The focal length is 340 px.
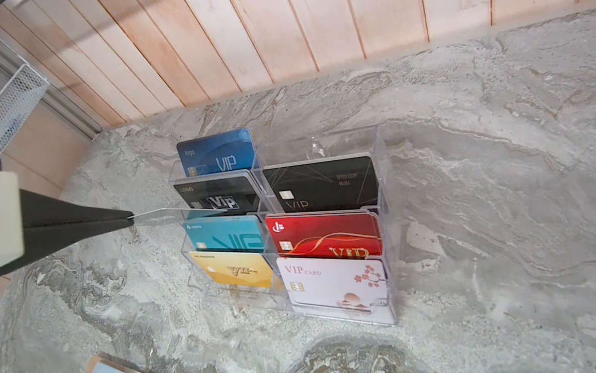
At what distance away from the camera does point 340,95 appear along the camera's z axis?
0.42 metres

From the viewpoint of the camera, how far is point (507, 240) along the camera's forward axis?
0.26 meters

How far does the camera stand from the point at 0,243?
11.1cm

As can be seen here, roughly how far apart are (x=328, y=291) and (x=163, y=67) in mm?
483

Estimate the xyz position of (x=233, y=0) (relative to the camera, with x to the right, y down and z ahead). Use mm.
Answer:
(-88, -227, 453)

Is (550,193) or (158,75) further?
(158,75)

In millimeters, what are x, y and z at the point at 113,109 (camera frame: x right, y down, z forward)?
(-394, -151, 699)

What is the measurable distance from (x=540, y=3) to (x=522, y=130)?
16.6 cm

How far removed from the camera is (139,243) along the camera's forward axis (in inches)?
17.62

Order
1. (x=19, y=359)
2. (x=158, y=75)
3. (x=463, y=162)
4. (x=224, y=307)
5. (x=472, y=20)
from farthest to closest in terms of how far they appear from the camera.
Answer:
1. (x=158, y=75)
2. (x=19, y=359)
3. (x=472, y=20)
4. (x=224, y=307)
5. (x=463, y=162)

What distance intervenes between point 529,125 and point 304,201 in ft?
0.64

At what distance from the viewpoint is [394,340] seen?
251mm

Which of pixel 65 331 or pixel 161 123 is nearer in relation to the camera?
pixel 65 331

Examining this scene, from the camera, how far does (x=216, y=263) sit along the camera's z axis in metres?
0.32

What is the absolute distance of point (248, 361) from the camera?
0.953 ft

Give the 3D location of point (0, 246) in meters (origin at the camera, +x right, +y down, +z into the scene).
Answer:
(-0.105, 0.020, 0.110)

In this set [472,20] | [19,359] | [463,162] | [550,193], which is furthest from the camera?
[19,359]

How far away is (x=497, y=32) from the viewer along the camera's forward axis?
363mm

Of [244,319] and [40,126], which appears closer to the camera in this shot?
[244,319]

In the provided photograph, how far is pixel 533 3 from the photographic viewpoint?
0.38 m

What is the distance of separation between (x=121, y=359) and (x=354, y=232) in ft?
1.00

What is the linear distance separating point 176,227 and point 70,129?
19.10 inches

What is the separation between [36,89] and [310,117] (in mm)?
514
